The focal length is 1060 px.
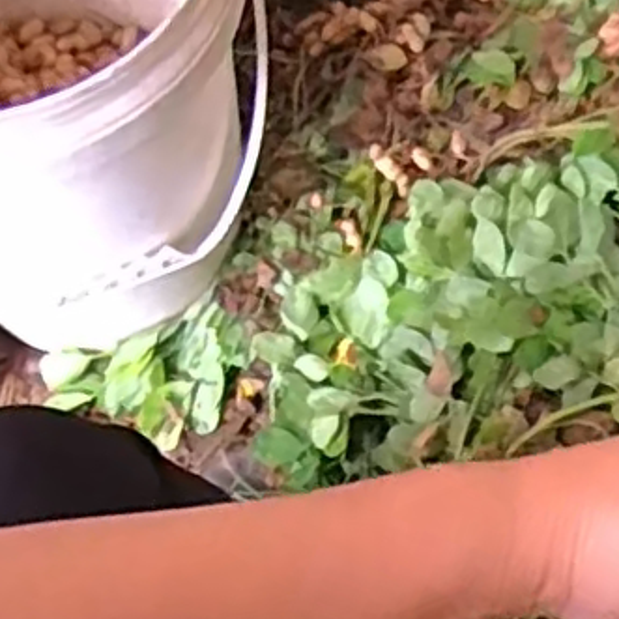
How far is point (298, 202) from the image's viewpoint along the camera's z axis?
2.910ft

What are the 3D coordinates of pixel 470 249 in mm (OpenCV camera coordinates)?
(118, -43, 777)

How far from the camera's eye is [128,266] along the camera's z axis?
76.5 cm

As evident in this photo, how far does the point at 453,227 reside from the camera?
0.791 meters

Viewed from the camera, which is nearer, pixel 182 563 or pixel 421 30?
pixel 182 563

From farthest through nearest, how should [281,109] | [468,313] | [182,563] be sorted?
[281,109], [468,313], [182,563]

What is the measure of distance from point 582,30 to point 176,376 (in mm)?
435

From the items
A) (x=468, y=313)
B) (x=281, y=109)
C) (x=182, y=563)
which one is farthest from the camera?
(x=281, y=109)

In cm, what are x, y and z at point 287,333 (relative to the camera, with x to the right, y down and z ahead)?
(-1.7, 2.0, 83.5)

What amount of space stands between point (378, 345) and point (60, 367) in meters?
0.272

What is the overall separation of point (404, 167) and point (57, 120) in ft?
1.207

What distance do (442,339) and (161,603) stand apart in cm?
50.8

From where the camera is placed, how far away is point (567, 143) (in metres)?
0.838

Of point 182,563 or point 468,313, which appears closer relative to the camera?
point 182,563

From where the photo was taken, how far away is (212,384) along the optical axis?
84.9cm

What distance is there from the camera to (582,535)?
0.276 meters

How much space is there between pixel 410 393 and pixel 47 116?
0.338 metres

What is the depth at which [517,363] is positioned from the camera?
73.3 centimetres

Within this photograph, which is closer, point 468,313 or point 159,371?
point 468,313

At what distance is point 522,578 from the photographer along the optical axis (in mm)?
285

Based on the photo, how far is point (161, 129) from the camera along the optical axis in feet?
2.115

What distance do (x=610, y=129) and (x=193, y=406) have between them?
0.389m

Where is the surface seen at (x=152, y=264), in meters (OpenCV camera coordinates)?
(-0.112, -0.031, 0.765)
